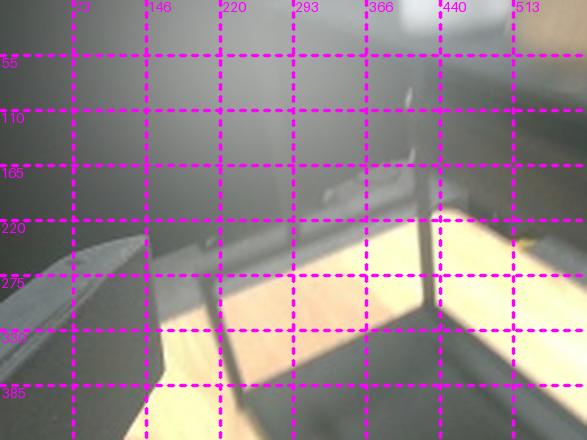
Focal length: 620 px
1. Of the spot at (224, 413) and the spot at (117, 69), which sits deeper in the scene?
Probably the spot at (117, 69).
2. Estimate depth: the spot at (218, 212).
5ft.
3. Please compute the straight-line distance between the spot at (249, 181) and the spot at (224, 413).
My estimate is 3ft.
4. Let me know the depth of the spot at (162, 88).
About 4ft.
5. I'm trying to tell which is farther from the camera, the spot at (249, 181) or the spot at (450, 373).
That's the spot at (249, 181).
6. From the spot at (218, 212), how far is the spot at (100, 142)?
1ft or so.
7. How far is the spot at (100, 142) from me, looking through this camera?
It's roughly 4ft from the lens.
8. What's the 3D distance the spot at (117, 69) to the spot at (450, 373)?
Just about 3ft.
